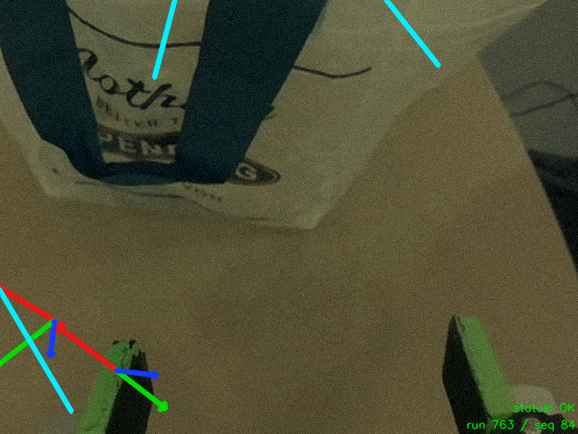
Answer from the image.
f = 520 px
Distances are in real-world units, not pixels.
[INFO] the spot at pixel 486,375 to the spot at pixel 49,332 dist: 0.41 meters
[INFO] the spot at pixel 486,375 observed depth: 0.11 meters
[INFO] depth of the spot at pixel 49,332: 0.42 meters
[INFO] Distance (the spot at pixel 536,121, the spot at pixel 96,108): 1.36 meters
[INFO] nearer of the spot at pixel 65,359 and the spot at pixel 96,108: the spot at pixel 96,108
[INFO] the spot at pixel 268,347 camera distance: 0.45 meters
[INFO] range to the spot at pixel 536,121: 1.34 meters
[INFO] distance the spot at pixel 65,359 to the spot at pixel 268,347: 0.18 meters
